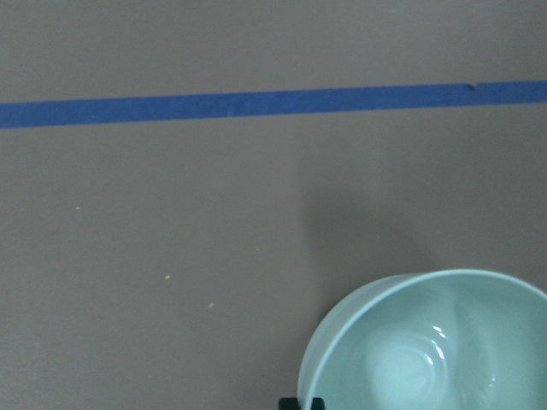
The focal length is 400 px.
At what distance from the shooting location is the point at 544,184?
0.192 meters

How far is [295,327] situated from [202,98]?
0.370ft

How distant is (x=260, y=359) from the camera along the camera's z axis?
0.612ft

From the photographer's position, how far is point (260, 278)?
18.3 cm

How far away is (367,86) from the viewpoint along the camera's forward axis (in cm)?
17.9

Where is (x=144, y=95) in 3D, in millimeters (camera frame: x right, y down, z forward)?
(-56, -48, 170)

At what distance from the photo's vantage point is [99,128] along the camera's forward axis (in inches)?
6.68

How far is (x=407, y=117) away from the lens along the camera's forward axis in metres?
0.182

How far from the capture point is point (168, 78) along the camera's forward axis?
170 mm

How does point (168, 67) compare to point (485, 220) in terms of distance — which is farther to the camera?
point (485, 220)

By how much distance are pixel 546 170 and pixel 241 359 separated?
0.565ft

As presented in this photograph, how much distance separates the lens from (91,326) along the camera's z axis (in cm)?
17.7

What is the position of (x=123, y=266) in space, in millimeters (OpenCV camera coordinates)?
(-67, 27, 176)

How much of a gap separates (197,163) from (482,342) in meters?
0.151

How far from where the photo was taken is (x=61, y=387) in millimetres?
178

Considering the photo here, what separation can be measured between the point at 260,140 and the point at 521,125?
0.125 metres

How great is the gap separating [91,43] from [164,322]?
125 millimetres

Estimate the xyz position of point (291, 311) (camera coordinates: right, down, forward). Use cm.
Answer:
(0.9, 4.9, 18.6)

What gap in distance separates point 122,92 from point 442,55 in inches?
5.64
